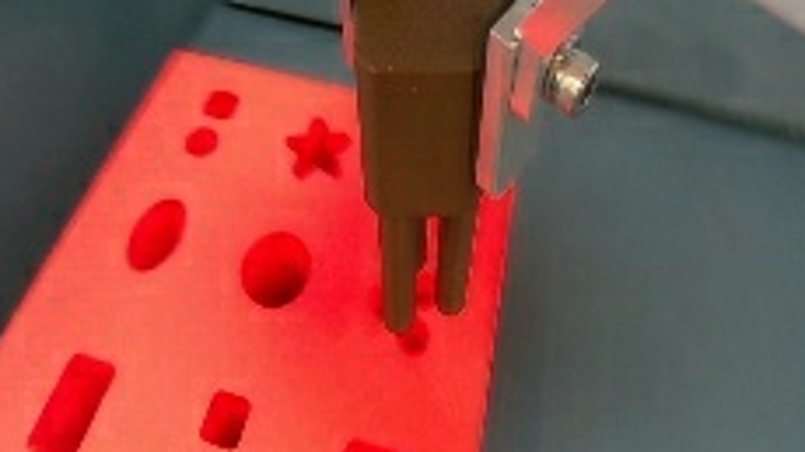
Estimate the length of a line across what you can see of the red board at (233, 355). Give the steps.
True size: about 22.8 cm
Edge pixels: (10, 328), (485, 387)
Size in the image = sqrt((485 - 10)^2 + (387 - 328)^2) = 479 px
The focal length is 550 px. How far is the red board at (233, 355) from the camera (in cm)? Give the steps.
Distance from the camera = focal length * true size / size in the image = 550 * 22.8 / 479 = 26.2 cm
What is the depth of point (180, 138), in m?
0.32
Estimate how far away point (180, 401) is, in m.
0.24
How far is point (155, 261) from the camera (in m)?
0.31
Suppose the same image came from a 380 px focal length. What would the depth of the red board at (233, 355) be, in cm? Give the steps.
Distance from the camera = focal length * true size / size in the image = 380 * 22.8 / 479 = 18.1 cm
